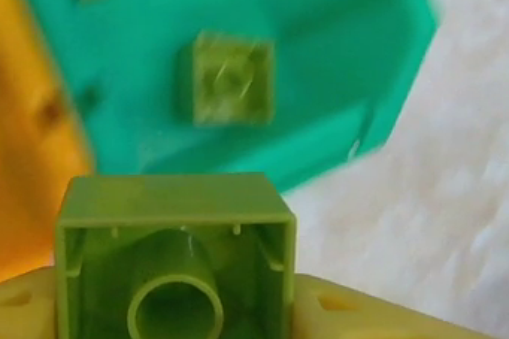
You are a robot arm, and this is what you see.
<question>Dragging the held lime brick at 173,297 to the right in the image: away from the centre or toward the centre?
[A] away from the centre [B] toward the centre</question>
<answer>[B]</answer>
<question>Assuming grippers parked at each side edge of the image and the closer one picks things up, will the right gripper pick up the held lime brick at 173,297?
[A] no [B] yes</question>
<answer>[A]</answer>
